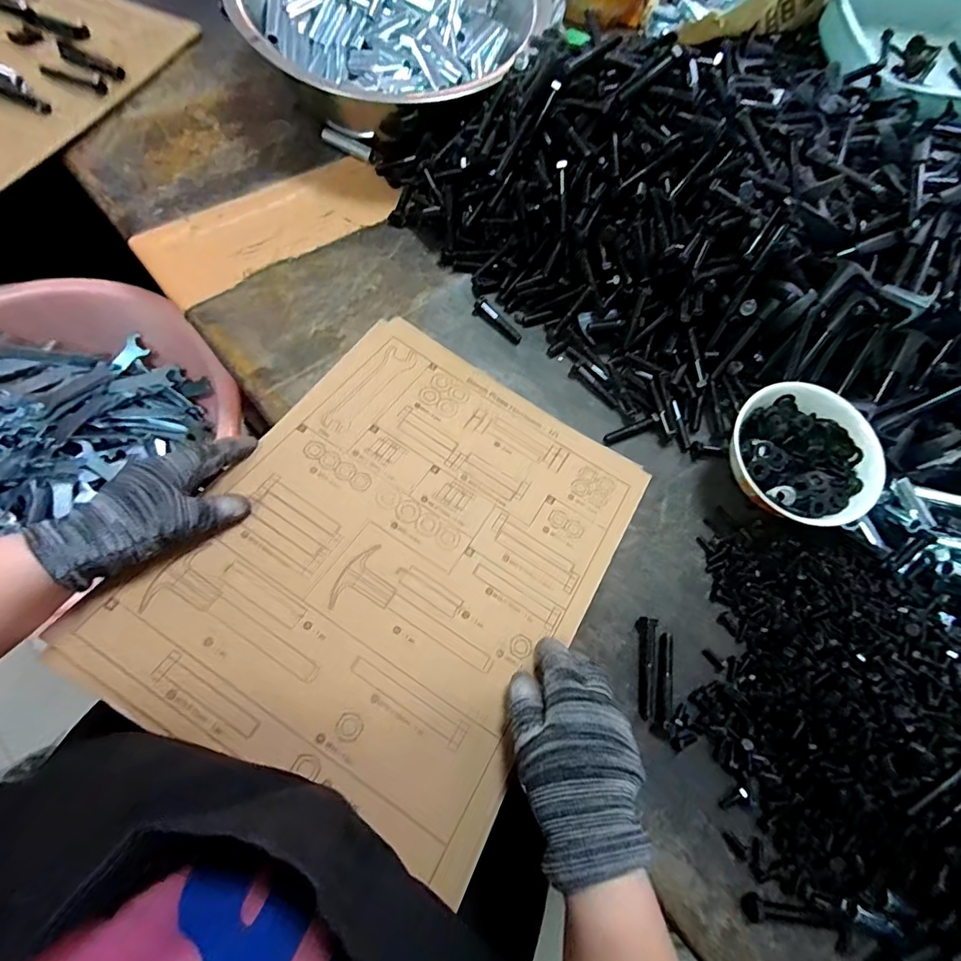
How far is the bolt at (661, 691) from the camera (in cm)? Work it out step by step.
Endpoints: (668, 632), (660, 735)
True span ≈ 8.4 cm
Apparent span = √((668 - 660)² + (735 - 632)²) = 103 px
Focal length ≈ 490 px
Distance from the camera = focal length · true span / apparent span = 490 · 8.4 / 103 = 40.0 cm
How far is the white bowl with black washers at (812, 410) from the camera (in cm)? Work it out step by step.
Endpoints: (728, 454), (884, 454)
True span ≈ 14.6 cm
Apparent span = 884 - 728 = 156 px
Distance from the camera = focal length · true span / apparent span = 490 · 14.6 / 156 = 45.9 cm
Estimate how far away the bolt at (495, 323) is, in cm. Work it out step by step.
Endpoints: (474, 301), (519, 343)
True span ≈ 6.5 cm
Apparent span = √((519 - 474)² + (343 - 301)²) = 62 px
Distance from the camera = focal length · true span / apparent span = 490 · 6.5 / 62 = 51.4 cm
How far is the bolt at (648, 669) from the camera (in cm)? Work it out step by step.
Endpoints: (646, 616), (646, 722)
True span ≈ 8.6 cm
Apparent span = 722 - 616 = 106 px
Distance from the camera = focal length · true span / apparent span = 490 · 8.6 / 106 = 39.8 cm
